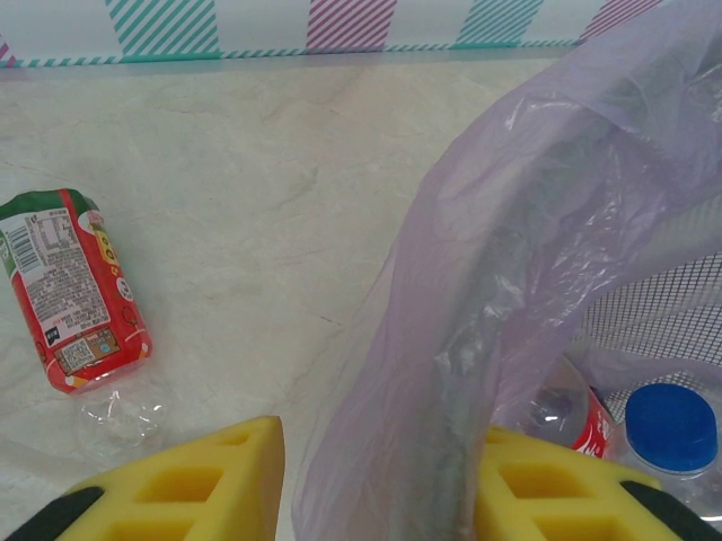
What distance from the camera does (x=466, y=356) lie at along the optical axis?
0.221 ft

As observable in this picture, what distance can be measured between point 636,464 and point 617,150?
0.524ft

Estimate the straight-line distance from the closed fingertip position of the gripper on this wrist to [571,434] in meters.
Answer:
0.160

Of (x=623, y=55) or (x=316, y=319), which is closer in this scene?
(x=623, y=55)

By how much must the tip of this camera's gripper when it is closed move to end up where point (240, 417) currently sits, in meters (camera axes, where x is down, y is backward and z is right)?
(0.068, -0.221, -0.082)

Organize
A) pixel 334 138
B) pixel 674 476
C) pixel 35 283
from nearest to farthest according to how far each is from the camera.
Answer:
pixel 674 476
pixel 35 283
pixel 334 138

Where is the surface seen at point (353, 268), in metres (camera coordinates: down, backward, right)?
(-0.003, -0.372, -0.001)

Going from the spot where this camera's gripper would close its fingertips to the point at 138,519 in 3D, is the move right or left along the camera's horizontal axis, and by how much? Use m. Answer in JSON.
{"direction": "left", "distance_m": 0.029}

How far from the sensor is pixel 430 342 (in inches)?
2.75

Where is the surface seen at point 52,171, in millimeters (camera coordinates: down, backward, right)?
(-80, -349, -241)

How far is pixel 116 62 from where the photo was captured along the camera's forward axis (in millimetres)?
414

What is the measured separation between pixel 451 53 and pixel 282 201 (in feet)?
0.894

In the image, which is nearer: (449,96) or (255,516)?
(255,516)

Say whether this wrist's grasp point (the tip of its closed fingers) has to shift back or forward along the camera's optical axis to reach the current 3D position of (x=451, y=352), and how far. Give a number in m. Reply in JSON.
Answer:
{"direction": "back", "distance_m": 0.025}

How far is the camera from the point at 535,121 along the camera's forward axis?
0.284 feet

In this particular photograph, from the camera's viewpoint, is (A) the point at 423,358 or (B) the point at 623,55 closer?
(A) the point at 423,358

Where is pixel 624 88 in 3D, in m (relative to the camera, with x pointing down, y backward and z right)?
(-0.037, -0.088, 0.054)

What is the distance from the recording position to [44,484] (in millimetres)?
278

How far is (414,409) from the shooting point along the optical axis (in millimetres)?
67

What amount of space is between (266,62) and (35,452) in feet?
1.236

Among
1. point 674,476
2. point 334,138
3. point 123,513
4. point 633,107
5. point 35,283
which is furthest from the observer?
point 334,138

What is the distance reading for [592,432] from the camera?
20.8cm

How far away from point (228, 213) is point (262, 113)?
10.9cm

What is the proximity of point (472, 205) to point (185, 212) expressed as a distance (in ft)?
1.060

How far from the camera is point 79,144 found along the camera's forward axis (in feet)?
1.188

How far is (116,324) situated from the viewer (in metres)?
0.268

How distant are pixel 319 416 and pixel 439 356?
10.87 inches
